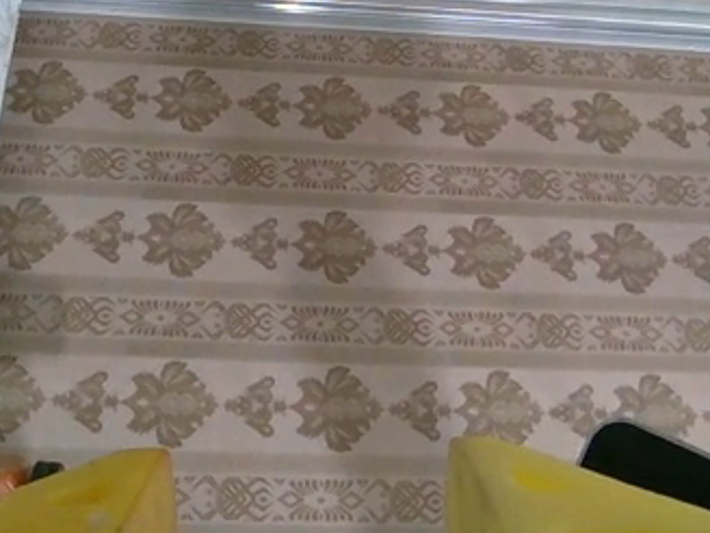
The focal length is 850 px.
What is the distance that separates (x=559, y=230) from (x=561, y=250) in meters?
0.02

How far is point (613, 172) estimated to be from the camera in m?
0.82

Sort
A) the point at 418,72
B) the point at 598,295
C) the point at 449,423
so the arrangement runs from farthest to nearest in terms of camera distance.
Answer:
the point at 418,72 > the point at 598,295 > the point at 449,423

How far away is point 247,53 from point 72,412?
371 millimetres

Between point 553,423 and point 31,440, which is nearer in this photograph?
point 31,440

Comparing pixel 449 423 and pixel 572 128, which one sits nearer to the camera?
pixel 449 423

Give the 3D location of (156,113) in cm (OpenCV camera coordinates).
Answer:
(-18.5, -14.2, 76.7)

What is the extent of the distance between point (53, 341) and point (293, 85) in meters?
0.32

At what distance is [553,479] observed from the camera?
0.08 meters

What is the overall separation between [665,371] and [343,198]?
31.7cm

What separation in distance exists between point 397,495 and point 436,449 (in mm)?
49

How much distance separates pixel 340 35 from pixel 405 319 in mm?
294

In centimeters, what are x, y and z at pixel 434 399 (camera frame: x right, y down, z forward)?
(6.4, 10.8, 71.9)

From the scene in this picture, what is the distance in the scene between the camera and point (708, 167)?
84.1 centimetres

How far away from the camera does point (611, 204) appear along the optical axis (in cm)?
81.1

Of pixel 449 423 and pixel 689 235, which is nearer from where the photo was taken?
pixel 449 423

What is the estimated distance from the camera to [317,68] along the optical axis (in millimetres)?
811

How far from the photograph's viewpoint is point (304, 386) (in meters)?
0.70

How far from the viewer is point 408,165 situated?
0.79m

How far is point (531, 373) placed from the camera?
74.1 cm

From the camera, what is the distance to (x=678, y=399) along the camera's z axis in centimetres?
75.4

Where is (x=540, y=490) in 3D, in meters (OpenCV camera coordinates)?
(0.017, 0.021, 0.082)

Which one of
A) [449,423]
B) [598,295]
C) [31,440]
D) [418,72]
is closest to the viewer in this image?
[31,440]
